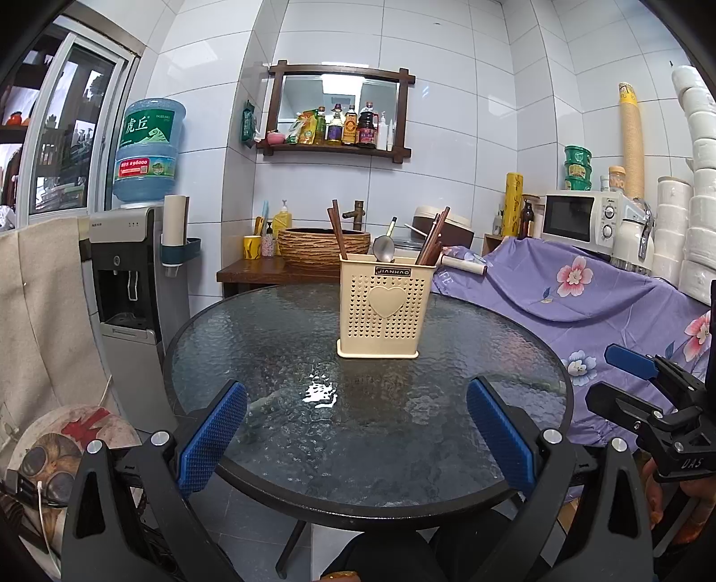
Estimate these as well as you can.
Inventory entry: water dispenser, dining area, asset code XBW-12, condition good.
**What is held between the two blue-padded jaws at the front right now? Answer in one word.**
Nothing

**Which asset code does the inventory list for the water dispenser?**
The water dispenser's asset code is XBW-12.

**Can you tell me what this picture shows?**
A robot gripper's open jaws reach toward a round glass table in a white-tiled room, with household items and appliances arranged around it.

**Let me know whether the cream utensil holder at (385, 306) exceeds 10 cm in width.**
Yes

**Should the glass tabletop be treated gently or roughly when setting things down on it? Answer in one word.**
Gently

